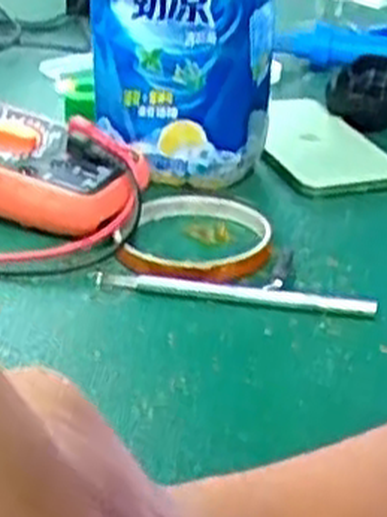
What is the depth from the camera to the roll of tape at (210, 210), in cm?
49.2
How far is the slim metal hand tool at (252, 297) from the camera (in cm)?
44.8
